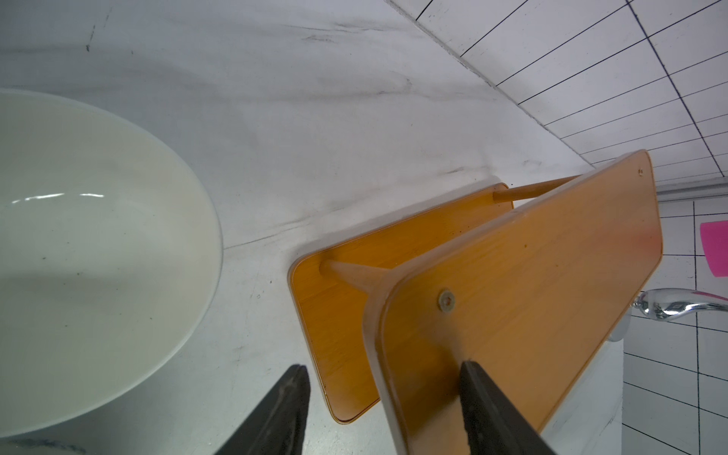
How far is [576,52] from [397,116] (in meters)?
0.244

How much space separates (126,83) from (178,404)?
19.2 centimetres

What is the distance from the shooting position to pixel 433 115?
0.294 meters

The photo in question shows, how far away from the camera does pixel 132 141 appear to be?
0.114m

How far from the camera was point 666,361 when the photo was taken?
20.69 inches

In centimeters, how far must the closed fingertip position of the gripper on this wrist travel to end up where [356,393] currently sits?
15.0

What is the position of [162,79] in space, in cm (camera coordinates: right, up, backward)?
(-14.2, 9.3, -16.8)

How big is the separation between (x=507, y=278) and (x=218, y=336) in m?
0.185

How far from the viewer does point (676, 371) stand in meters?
0.512

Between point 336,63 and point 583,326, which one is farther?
point 336,63

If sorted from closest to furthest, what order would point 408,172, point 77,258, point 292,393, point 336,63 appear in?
point 292,393
point 77,258
point 336,63
point 408,172

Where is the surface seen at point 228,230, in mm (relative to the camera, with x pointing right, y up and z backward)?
(-106, -1, -182)

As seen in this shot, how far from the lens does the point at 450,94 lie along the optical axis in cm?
31.1

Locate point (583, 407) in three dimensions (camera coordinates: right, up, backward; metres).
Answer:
(0.351, -0.284, -0.433)

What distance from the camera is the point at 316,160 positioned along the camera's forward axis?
21.9cm

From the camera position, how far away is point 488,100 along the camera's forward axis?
34.8 cm

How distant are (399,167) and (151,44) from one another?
0.204 metres

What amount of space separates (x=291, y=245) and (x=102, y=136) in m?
0.118

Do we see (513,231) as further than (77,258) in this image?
No

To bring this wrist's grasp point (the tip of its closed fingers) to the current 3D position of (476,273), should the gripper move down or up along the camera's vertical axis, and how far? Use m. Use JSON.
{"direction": "up", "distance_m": 0.034}

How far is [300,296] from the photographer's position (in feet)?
0.656

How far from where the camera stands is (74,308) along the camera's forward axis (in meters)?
0.139

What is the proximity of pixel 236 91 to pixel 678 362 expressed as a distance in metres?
0.855

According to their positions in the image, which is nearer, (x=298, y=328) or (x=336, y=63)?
(x=298, y=328)

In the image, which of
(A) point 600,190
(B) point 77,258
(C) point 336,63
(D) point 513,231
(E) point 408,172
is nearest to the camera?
(D) point 513,231

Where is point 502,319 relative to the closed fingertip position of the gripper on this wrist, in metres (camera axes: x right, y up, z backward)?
(0.054, 0.014, -0.014)

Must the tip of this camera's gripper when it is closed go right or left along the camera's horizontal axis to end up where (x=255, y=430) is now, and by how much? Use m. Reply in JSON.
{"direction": "left", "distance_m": 0.033}
